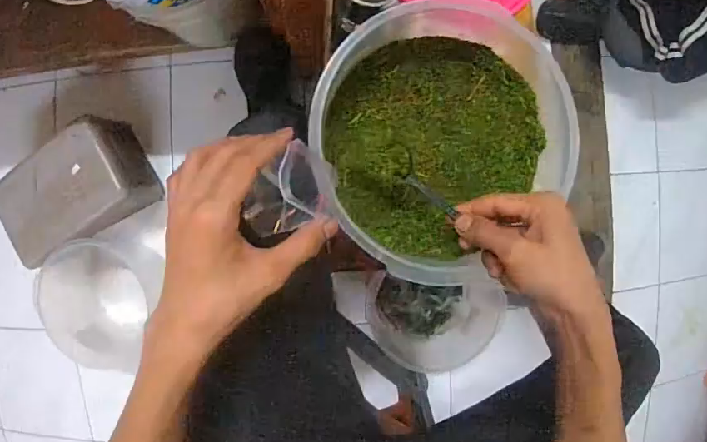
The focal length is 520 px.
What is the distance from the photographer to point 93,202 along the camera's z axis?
854 millimetres

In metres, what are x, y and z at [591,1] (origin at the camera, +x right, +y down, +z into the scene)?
(0.577, -0.522, 1.062)

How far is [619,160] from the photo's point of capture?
1.18 meters

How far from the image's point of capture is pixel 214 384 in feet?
1.52

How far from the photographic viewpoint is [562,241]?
35.8 centimetres

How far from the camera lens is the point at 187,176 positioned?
335 millimetres

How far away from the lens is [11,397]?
1.04 meters

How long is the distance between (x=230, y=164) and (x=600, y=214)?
111.2cm

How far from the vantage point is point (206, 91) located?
3.474ft

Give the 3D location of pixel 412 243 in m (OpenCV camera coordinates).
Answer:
(0.055, 0.021, 0.483)

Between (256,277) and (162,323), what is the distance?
7.2 cm

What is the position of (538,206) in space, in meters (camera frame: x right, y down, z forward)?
(0.143, -0.010, 0.380)

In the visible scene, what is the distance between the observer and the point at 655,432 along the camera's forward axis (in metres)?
1.09

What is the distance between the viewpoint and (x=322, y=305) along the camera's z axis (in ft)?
1.73
